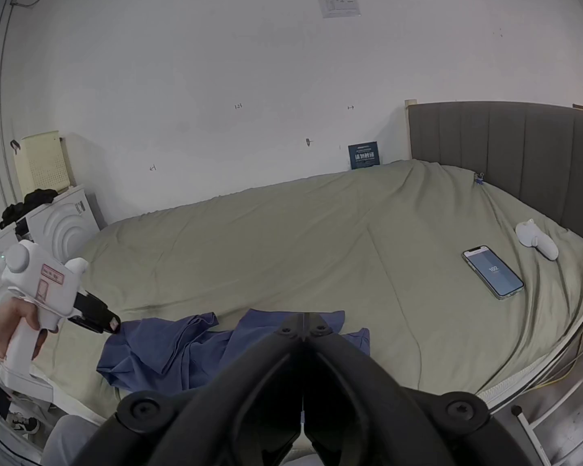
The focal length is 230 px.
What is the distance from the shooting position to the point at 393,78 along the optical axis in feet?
3.406

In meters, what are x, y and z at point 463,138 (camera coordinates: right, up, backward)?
(0.642, 0.347, -0.652)

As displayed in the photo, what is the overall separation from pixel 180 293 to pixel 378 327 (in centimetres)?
42.4

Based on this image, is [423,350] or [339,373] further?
[423,350]

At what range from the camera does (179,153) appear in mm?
1243

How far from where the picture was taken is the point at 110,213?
4.645ft

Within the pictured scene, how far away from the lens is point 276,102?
1.126 meters

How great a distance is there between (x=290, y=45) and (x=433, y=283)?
1.300m

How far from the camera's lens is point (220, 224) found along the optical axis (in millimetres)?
826

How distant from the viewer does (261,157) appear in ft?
4.142

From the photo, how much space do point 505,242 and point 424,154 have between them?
0.756 metres

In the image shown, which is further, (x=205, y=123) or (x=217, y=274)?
(x=205, y=123)

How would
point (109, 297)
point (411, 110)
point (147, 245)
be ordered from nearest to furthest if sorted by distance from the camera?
point (109, 297) < point (147, 245) < point (411, 110)

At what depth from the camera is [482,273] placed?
1.101ft

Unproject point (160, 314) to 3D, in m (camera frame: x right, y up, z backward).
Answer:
(-0.285, -0.180, -0.430)

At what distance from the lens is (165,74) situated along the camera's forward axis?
102.2cm

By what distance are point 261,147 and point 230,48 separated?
619mm

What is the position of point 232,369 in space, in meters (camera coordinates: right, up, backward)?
(-0.020, -0.046, -0.067)

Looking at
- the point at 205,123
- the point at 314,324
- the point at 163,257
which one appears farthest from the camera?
the point at 205,123

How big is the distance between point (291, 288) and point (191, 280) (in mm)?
260

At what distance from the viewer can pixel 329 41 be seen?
959 millimetres

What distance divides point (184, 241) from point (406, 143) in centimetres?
129.6

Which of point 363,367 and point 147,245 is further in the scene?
point 147,245
